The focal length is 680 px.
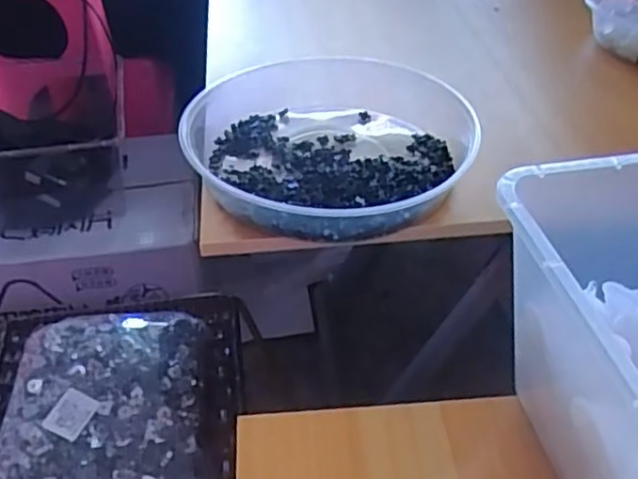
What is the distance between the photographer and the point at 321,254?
1258 millimetres

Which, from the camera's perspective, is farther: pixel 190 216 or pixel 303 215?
pixel 190 216

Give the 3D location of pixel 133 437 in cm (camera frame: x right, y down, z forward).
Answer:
(-15.6, 16.5, 56.9)

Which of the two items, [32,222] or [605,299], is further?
[32,222]

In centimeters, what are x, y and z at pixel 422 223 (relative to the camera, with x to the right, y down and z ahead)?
(7.7, -1.2, 50.6)

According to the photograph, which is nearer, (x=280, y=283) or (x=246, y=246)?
(x=246, y=246)

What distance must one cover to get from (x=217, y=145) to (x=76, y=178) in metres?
0.589

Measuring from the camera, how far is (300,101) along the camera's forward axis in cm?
64.6

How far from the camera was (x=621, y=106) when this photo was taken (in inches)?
31.49

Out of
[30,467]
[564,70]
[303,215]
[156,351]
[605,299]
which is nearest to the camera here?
[605,299]

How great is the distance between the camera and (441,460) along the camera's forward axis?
0.395 meters

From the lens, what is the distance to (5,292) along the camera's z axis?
1015 millimetres

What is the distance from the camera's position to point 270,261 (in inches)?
48.90

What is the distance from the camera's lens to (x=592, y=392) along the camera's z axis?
32.7 centimetres

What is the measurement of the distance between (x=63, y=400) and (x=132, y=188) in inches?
23.97

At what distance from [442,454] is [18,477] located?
362 millimetres

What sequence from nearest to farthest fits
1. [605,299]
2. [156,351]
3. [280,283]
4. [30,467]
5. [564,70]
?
1. [605,299]
2. [30,467]
3. [156,351]
4. [564,70]
5. [280,283]

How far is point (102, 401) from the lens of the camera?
1.907 ft

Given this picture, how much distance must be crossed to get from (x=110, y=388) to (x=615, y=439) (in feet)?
1.400

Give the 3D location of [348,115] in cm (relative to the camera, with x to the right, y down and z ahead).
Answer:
(2.8, -12.0, 65.1)

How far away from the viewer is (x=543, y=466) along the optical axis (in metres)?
0.395

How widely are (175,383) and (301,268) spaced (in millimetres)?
647

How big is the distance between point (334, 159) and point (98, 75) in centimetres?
99.9
